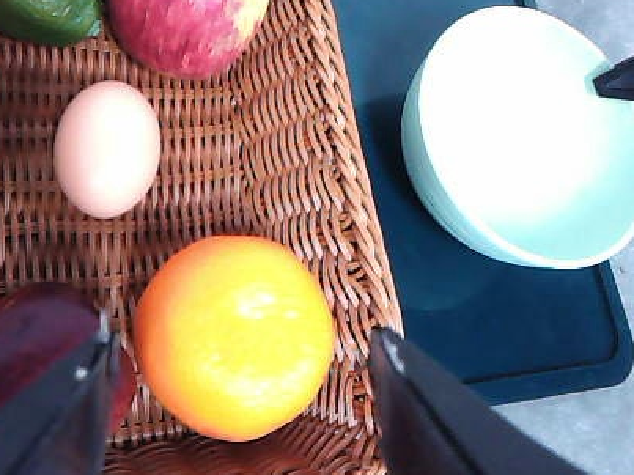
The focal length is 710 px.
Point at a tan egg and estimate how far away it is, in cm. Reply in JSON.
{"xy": [107, 150], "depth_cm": 28.5}
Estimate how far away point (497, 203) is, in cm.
40.0
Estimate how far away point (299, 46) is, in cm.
33.6
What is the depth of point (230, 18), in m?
0.303
